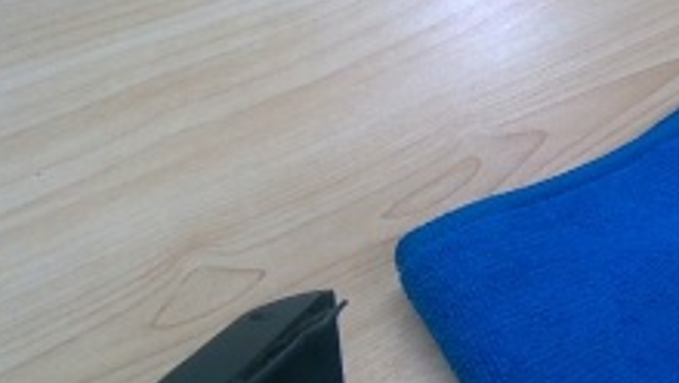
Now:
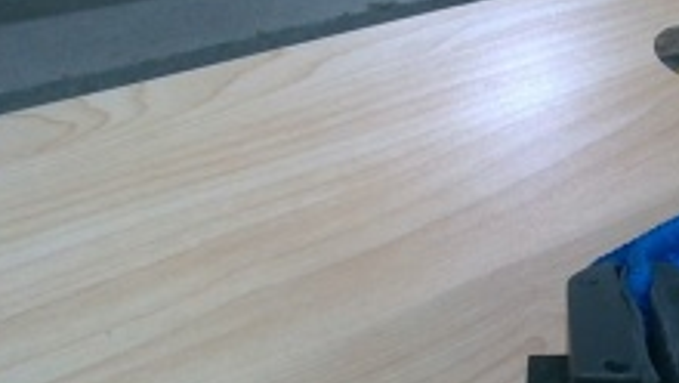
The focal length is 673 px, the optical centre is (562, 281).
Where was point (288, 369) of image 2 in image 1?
[225, 197]
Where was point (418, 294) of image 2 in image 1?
[351, 125]
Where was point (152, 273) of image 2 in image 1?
[79, 118]
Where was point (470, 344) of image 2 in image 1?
[405, 166]
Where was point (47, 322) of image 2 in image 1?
out of view
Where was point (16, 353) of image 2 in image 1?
out of view
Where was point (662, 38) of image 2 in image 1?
out of view
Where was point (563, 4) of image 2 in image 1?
out of view
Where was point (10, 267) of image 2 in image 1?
out of view
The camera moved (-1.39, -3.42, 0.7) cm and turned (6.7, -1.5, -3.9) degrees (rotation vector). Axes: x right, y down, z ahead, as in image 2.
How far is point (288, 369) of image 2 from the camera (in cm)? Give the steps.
In image 1: (225, 197)
Lens distortion: small
Without the rotation = (225, 197) rotated by (-6.7, 1.5, 3.9) degrees = (253, 255)
Shift in y = 255 − 369 = -114 px
Pixels from centre = 255 − 281 = -26 px
Depth = (focal length × move down − pixels from centre × move ahead) ÷ shift = (673 × (-3.42) − (-26) × 0.7) ÷ (-114) = (-2301.66 − (-18.2)) ÷ (-114) = -2283.46 ÷ (-114) = 20.0 cm
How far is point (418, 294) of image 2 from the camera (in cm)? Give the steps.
In image 1: (351, 125)
Lens distortion: small
Without the rotation = (351, 125) rotated by (-6.7, 1.5, 3.9) degrees = (382, 194)
Shift in y = 194 − 294 = -100 px
Pixels from centre = 194 − 281 = -87 px
Depth = (focal length × move down − pixels from centre × move ahead) ÷ shift = (673 × (-3.42) − (-87) × 0.7) ÷ (-100) = (-2301.66 − (-60.9)) ÷ (-100) = -2240.76 ÷ (-100) = 22.4 cm
